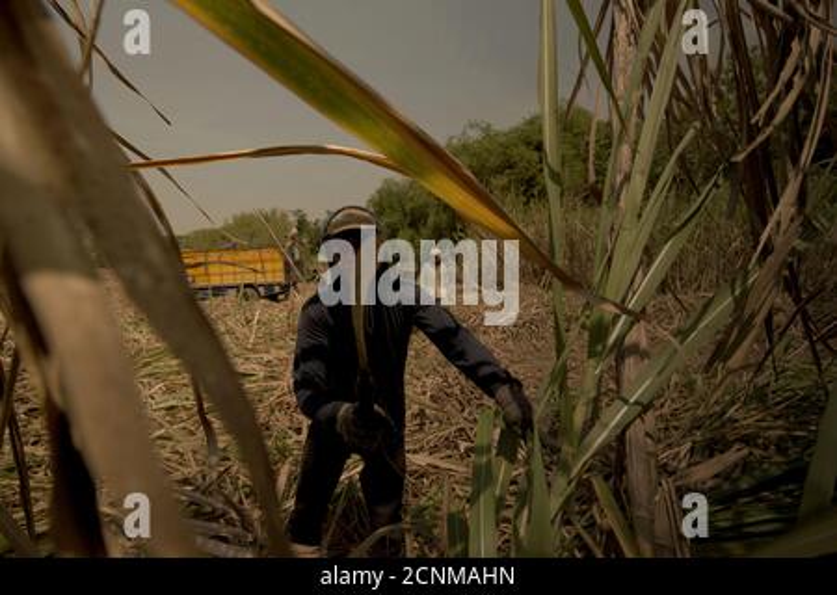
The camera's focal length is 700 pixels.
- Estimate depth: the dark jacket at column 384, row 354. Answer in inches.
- 123.4in
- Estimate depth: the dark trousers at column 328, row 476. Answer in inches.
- 123.4in
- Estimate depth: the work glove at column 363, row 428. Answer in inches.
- 105.4in
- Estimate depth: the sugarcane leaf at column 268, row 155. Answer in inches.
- 46.9in
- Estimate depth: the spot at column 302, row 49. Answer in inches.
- 40.0in
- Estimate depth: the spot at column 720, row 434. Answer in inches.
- 116.7in
